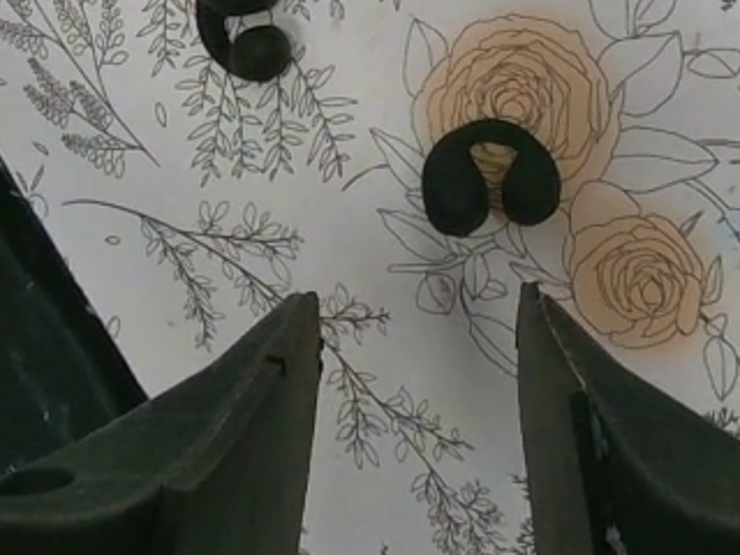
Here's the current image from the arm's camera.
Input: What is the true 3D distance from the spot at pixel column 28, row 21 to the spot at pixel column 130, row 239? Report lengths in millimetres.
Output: 59
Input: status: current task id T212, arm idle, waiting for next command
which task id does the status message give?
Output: T212
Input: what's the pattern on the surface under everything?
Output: it has line-drawn leafy sprigs and big orange-tinted flowers on a pale background.
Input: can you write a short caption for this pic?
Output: gripper reaching over a floral surface
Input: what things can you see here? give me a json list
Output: ["dark curved object with rounded ends", "another dark curved object, partly cut off", "floral print surface", "dark gripper jaws", "dark object at the left edge"]
